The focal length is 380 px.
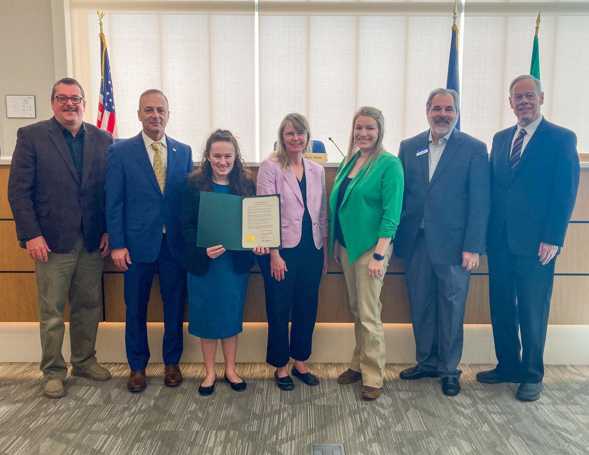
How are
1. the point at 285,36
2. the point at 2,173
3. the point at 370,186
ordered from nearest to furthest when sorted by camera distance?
the point at 370,186, the point at 2,173, the point at 285,36

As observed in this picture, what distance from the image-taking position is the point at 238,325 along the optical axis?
6.94 feet

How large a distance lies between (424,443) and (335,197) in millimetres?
1254

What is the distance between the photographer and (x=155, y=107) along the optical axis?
2029 millimetres

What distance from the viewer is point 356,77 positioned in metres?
4.33

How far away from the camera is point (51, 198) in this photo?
2025mm

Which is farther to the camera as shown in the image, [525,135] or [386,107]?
[386,107]

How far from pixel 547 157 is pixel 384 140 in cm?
266

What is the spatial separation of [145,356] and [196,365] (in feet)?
1.29

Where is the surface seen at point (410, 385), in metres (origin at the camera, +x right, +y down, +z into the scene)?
(0.68, 0.93, 2.23)

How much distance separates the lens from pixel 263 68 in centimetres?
428

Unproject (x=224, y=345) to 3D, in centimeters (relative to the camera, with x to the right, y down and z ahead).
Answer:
(-40, 68, 217)

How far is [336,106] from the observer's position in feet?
14.4

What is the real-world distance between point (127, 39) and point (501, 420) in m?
4.84

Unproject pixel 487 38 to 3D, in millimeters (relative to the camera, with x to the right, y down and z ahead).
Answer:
(2189, -2146, 4285)

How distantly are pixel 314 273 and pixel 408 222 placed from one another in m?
0.62

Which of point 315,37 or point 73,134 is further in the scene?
point 315,37

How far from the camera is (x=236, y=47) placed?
422 cm

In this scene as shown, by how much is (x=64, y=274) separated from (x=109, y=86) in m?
2.50

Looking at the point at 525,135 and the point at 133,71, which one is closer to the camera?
the point at 525,135

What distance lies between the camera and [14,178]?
1.98 meters

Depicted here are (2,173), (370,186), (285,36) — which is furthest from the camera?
(285,36)

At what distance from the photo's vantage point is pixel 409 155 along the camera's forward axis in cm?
217
